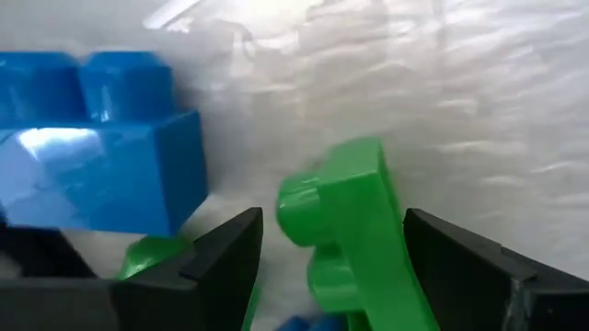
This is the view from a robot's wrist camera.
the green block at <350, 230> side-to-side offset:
Right 0.5cm.
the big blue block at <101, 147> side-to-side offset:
Left 6.6cm.
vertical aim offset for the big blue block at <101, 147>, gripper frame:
Up 3.2cm.
